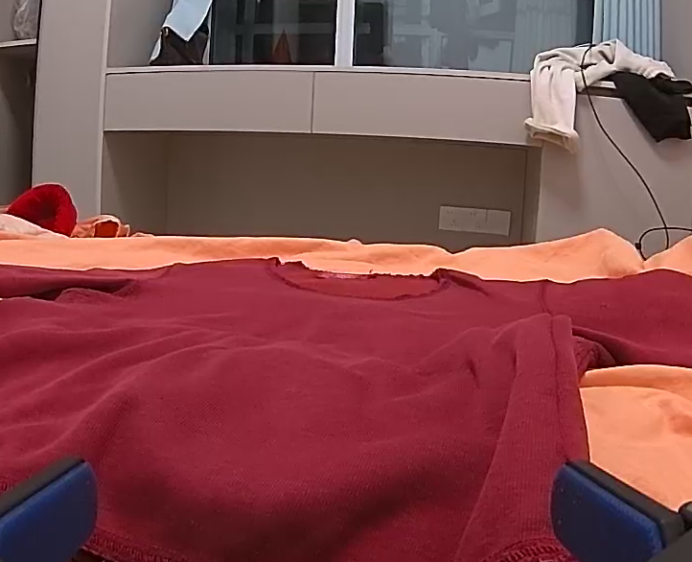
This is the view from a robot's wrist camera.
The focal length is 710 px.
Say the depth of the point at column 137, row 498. Approx. 24 cm
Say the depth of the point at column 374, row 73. Approx. 201 cm
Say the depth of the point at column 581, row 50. Approx. 207 cm
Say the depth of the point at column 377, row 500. Approx. 23 cm
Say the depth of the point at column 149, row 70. Approx. 214 cm
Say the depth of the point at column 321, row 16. Approx. 274 cm
